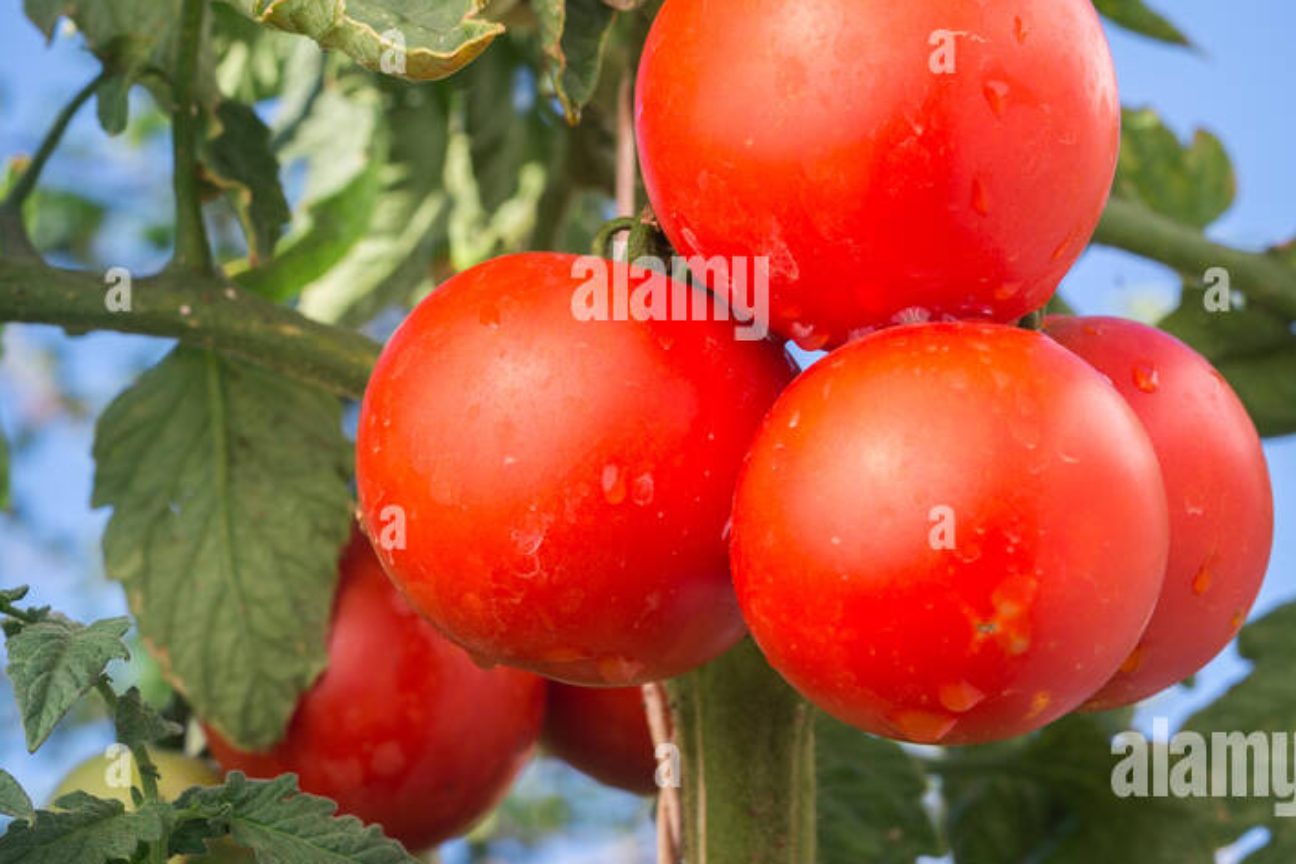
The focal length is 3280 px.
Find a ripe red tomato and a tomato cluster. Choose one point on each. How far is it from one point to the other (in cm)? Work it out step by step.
Ripe red tomato: at (877, 114), depth ≈ 43.7 cm
Tomato cluster: at (923, 385), depth ≈ 42.5 cm
Difference in the image plane ≈ 3.7 cm
Depth difference = 43.7 − 42.5 = 1.2 cm
Total distance = √(difference in the image plane² + depth difference²) = √(3.7² + 1.2²) = 3.9 cm
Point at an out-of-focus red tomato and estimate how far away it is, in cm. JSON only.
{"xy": [399, 718], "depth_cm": 60.5}
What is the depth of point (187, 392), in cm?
62.6
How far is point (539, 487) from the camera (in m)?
0.447
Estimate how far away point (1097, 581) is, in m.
0.425
